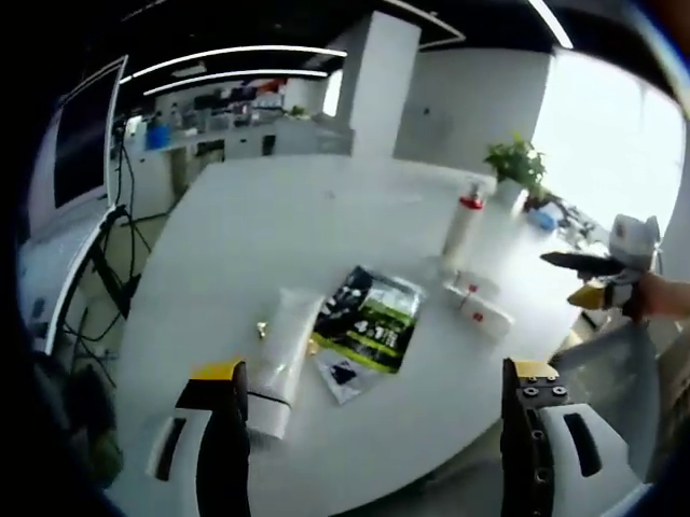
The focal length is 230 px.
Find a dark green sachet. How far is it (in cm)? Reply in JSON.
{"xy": [372, 318], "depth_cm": 28.1}
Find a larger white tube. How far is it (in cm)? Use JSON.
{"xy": [284, 355], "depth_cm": 19.4}
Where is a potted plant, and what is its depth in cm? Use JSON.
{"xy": [519, 166], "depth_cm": 81.9}
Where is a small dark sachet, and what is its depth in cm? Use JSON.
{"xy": [343, 374], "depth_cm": 21.5}
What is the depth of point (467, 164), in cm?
250.0
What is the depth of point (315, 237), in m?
0.414
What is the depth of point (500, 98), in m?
1.775
